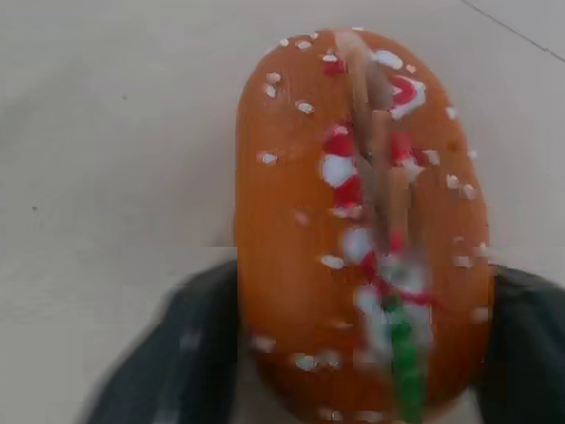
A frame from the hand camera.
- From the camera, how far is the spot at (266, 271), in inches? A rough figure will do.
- 3 in.
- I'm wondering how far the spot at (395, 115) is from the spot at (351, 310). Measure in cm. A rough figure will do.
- About 4 cm, straight-line.
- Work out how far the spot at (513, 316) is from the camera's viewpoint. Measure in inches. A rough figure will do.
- The spot at (513, 316) sits about 3 in away.
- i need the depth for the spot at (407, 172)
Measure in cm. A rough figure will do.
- 8 cm or so.
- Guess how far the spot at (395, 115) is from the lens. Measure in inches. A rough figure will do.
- I'd estimate 3 in.
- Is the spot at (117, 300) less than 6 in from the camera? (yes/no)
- Yes.
